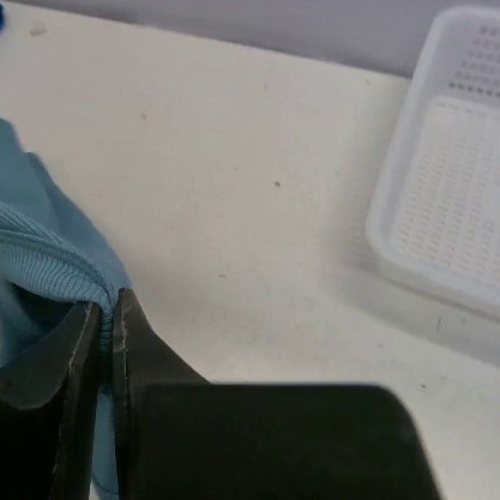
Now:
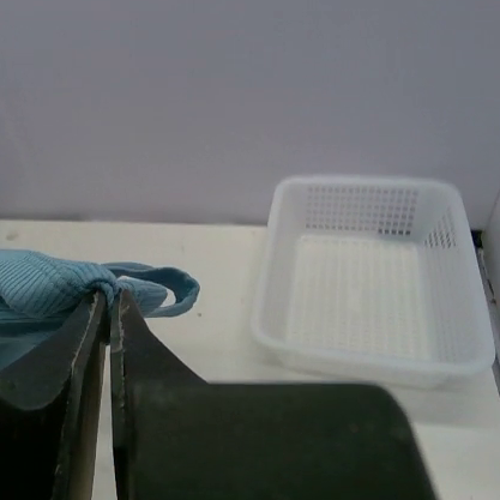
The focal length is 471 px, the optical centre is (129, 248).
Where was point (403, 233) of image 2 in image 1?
out of view
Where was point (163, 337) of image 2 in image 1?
[226, 206]
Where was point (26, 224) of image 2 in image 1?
[58, 17]
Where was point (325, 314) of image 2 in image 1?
[449, 216]
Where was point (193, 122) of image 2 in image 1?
out of view
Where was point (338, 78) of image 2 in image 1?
out of view
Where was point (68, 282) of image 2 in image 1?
moved
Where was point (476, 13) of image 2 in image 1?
out of view
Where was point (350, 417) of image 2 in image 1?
on the gripper
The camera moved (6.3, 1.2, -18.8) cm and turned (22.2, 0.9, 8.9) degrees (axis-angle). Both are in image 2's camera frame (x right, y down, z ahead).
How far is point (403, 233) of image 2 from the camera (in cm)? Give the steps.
Match in image 1: out of view, so can't triangulate
Depth by eye: about 77.1 cm
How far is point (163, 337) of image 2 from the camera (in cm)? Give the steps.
Match in image 1: (226, 206)
Lens distortion: small
With the camera's turn undone = (226, 206) rotated by (-22.2, -0.9, -8.9) degrees = (228, 377)
Shift in x = 228 - 163 = 65 px
Pixels from centre = 228 - 129 = 99 px
Depth = (focal length * move right - pixels from centre * move ahead) / shift = (471 * 6.3 - 99 * (-18.8)) / 65 = (2967.3 - (-1861.2)) / 65 = 4828.5 / 65 = 74.3 cm
